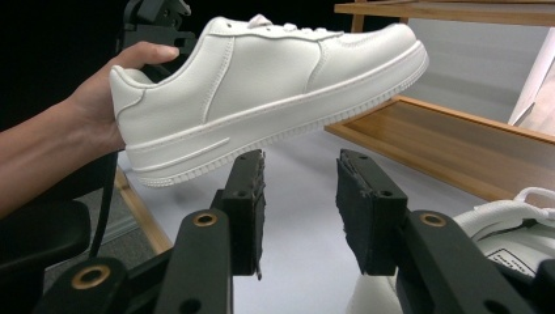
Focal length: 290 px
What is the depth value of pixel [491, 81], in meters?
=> Pixel [491, 81] sits about 1.584 meters away.
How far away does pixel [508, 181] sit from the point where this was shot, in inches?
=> Roughly 13.6 inches.
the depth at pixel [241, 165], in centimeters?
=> It's about 9.6 centimeters away.
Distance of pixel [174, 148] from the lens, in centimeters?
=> Estimated at 21.0 centimeters.
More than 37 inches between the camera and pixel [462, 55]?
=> yes
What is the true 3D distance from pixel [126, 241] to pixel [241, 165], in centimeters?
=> Just about 128.3 centimeters.
